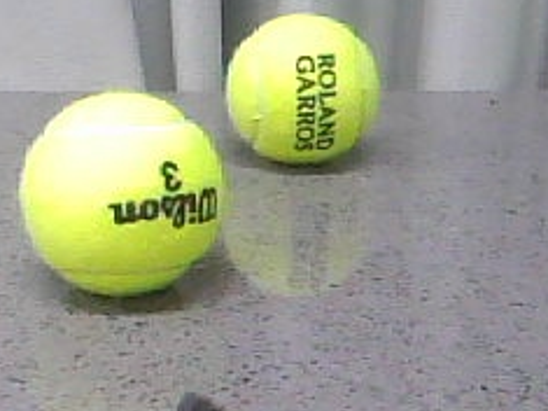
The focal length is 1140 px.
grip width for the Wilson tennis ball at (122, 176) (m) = 0.065
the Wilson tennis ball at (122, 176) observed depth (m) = 0.355
